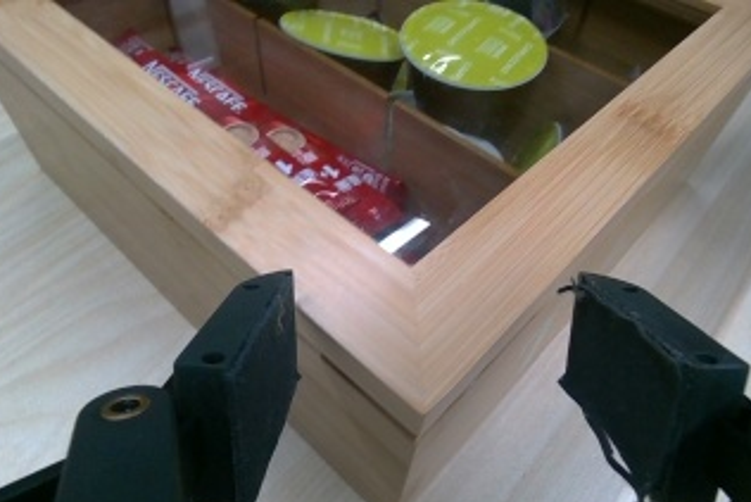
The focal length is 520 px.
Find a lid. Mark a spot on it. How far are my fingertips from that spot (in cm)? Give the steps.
Where the fingertips would meet: at (439, 315), depth ≈ 11.2 cm
Lid: at (474, 44), depth ≈ 18.2 cm
Forward = object depth - fingertip depth = 18.2 - 11.2 = 7.0 cm
Right of the fingertips ≈ 1.9 cm
Down from the fingertips ≈ -9.2 cm
Distance = √(forward² + right² + down²) = √(7.0² + 1.9² + (-9.2)²) = 11.7 cm
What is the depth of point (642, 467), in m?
0.076
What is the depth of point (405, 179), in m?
0.182
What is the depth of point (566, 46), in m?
0.253
